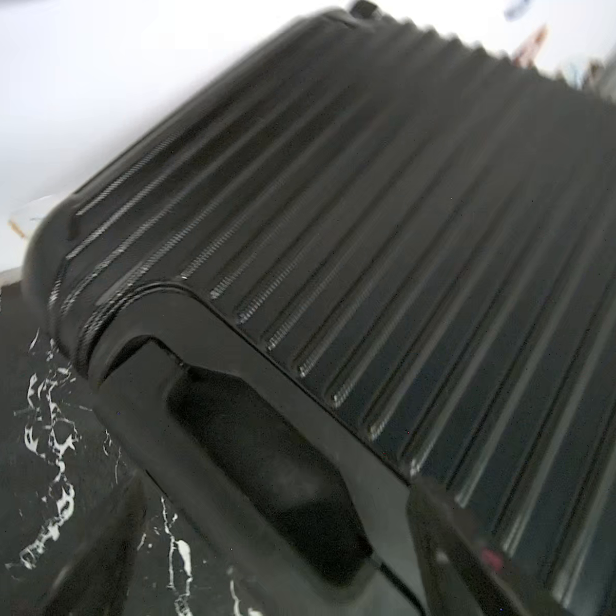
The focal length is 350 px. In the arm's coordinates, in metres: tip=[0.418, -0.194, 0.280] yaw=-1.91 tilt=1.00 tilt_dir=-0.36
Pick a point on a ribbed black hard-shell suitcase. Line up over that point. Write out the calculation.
Ribbed black hard-shell suitcase: at (408, 266)
Where the gripper would land: (280, 500)
Error right in the picture ≈ 0.063 m
Error up in the picture ≈ 0.093 m
Picture right, in the arm's axes = (cos(yaw), sin(yaw)) = (cos(-1.91), sin(-1.91)) = (-0.333, -0.943)
Picture up, in the arm's axes = (-sin(yaw), cos(yaw)) = (0.943, -0.333)
Move = error right × picture right + error up × picture up = 0.063 × (-0.333, -0.943) + 0.093 × (0.943, -0.333) = (0.067, -0.090) m
Goal = tip + move = (0.418, -0.194) + (0.067, -0.090) = (0.485, -0.284) m
Distance to move = √(0.067² + (-0.090)²) = 0.112 m
Lined up before the move (within 0.02 m)? 0.112 ≥ 0.02, so no
